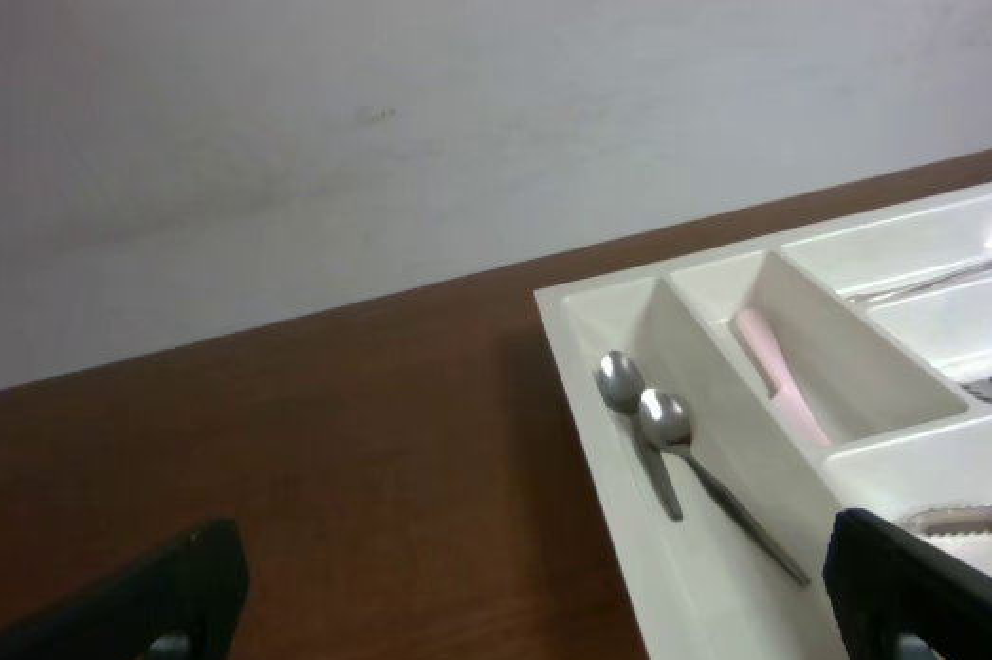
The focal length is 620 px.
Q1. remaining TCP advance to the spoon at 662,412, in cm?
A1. 23 centimetres

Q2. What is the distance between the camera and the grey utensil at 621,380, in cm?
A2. 39 centimetres

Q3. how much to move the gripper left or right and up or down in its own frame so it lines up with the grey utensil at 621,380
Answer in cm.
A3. right by 5 centimetres, then down by 13 centimetres

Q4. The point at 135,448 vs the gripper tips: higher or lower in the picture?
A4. higher

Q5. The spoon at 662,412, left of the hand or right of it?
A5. right

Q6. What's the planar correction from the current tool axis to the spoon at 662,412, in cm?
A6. right by 7 centimetres, then down by 13 centimetres

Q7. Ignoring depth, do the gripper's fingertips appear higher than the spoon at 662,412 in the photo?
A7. no

